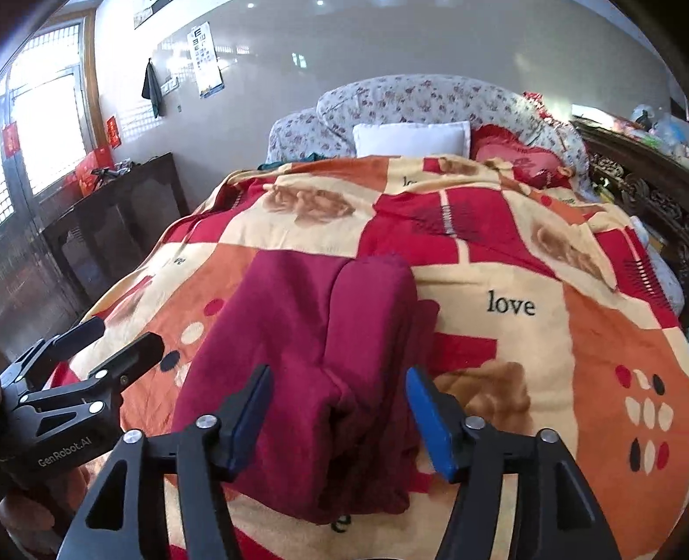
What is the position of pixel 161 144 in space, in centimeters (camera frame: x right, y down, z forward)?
(-129.6, -100.6, 142.1)

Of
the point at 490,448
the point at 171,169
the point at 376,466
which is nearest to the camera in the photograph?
the point at 490,448

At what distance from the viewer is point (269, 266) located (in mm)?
275

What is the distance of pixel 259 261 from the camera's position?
0.942ft

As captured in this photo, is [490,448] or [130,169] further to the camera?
[130,169]

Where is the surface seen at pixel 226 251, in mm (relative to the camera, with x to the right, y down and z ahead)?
(-195, -50, 418)

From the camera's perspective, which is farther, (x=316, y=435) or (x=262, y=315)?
(x=262, y=315)

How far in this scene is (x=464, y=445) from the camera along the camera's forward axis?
0.064 m

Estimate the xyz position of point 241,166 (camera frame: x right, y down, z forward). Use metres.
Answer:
(-0.612, -0.696, 1.438)

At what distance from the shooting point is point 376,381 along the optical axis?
0.522 ft

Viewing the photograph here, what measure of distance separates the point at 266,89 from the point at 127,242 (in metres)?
1.848

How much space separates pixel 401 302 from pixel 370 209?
11.69 inches

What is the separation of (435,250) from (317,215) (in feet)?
0.677

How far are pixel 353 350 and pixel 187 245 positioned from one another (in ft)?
1.494

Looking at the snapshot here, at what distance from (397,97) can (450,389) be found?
3.253 feet

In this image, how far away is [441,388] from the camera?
20.5 centimetres

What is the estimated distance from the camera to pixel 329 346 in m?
0.202

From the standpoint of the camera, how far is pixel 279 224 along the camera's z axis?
1.363 ft

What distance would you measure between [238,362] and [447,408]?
168 mm

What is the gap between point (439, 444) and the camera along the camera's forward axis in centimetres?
7.0

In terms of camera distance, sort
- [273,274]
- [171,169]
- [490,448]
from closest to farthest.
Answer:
[490,448] → [273,274] → [171,169]

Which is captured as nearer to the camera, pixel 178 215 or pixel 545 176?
pixel 545 176

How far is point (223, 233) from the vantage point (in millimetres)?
447
